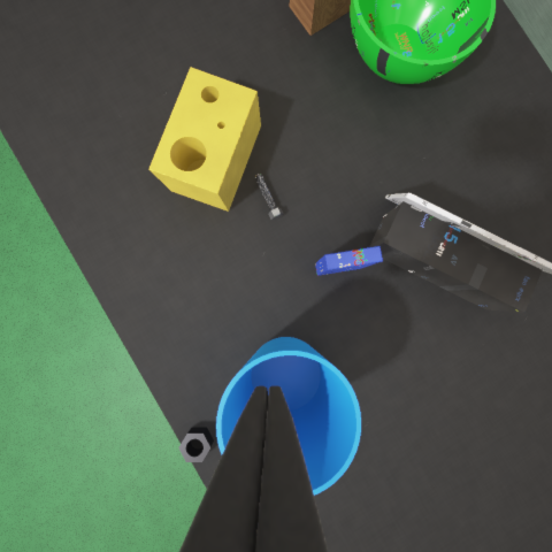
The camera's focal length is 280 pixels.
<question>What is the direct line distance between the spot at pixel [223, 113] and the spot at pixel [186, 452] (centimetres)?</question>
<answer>30.9</answer>
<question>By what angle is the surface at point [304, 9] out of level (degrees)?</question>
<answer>90</answer>
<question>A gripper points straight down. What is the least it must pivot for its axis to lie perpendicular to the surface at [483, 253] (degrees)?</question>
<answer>0</answer>
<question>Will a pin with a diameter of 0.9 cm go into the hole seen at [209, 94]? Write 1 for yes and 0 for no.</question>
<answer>1</answer>
